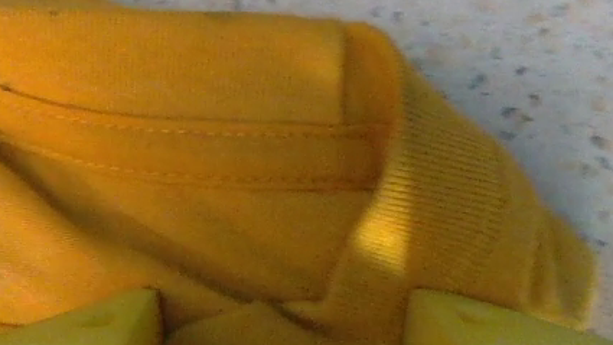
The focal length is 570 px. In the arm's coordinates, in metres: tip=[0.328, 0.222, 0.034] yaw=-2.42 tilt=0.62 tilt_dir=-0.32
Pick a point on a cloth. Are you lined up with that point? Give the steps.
Cloth: pixel (264, 169)
Going straight down, the gripper lands at: (286, 319)
Gap right in the image ≈ -0.004 m
Gap up in the image ≈ 0.025 m
Image right, in the arm's axes = (cos(yaw), sin(yaw)) = (cos(-2.42), sin(-2.42)) = (-0.751, -0.661)
Image up, in the arm's axes = (-sin(yaw), cos(yaw)) = (0.661, -0.751)
Move = gap right · image right + gap up · image up = -0.004 · (-0.751, -0.661) + 0.025 · (0.661, -0.751) = (0.020, -0.016) m
Goal = tip + move = (0.328, 0.222) + (0.020, -0.016) = (0.348, 0.206) m
Length of the move = √(0.020² + (-0.016)²) = 0.026 m
Lined up (within 0.02 m)? 0.026 ≥ 0.02, so no
